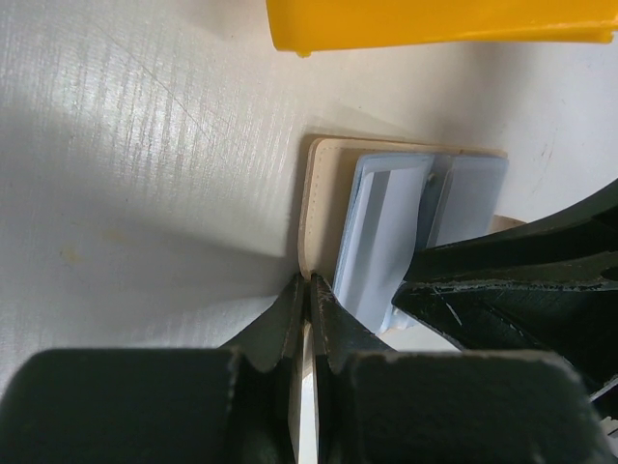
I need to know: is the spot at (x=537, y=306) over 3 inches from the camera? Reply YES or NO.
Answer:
YES
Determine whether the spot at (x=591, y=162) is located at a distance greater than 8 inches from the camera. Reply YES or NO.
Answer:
YES
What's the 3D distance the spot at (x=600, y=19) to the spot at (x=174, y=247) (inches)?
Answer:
approx 4 inches
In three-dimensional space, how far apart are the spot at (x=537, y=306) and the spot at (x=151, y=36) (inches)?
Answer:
The distance is about 6 inches.
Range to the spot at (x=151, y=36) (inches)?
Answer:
It's about 3 inches away.
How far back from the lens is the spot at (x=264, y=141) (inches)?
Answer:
Close to 5 inches.
